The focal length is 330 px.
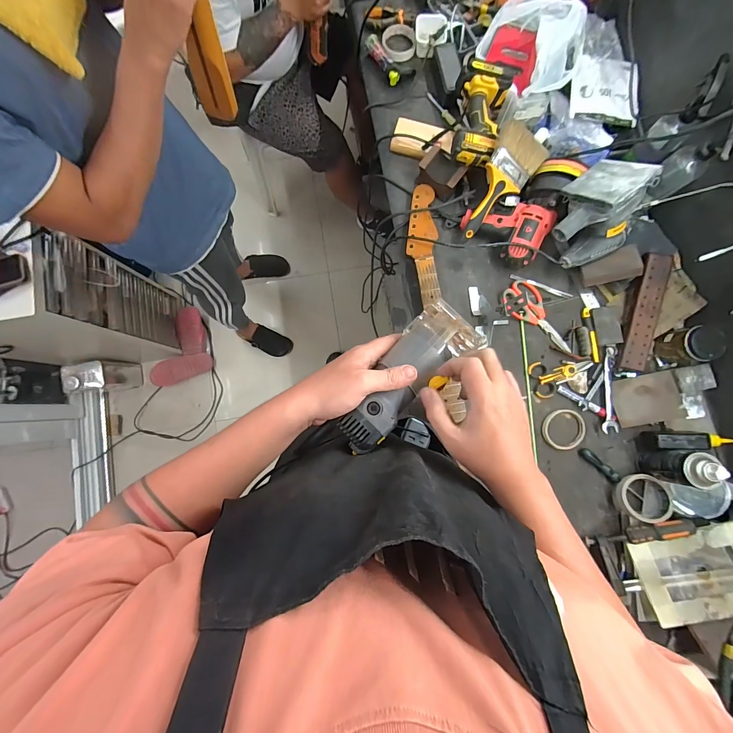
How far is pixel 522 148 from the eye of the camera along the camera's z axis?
2.237ft

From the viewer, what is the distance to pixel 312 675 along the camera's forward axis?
0.521 feet

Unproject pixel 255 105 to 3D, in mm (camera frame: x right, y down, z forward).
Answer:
(-341, -803, 1021)

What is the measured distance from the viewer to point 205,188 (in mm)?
723

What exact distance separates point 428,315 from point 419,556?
0.285m

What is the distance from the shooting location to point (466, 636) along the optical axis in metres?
0.197

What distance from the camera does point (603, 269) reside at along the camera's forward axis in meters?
0.703

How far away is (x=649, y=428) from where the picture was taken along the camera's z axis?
28.03 inches

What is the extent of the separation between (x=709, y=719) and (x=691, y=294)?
748 millimetres

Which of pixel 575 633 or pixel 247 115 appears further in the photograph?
pixel 247 115

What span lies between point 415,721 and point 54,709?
0.151 meters

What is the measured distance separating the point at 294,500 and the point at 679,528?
2.462 ft

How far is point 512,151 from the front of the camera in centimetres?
67.2

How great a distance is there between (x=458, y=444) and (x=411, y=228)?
56.9 cm

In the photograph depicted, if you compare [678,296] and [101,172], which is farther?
[678,296]

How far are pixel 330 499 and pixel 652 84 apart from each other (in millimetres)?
1027

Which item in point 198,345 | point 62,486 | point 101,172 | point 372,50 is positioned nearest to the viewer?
point 101,172

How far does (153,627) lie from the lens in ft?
0.541

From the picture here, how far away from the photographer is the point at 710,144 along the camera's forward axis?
0.590 m

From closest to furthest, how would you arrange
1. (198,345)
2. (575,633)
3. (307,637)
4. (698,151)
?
(307,637) → (575,633) → (698,151) → (198,345)

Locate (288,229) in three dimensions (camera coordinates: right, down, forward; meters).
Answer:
(-0.372, -0.651, 1.577)

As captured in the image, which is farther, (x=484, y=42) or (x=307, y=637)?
(x=484, y=42)

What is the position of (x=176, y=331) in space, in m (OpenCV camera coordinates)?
(-0.829, -0.152, 1.451)
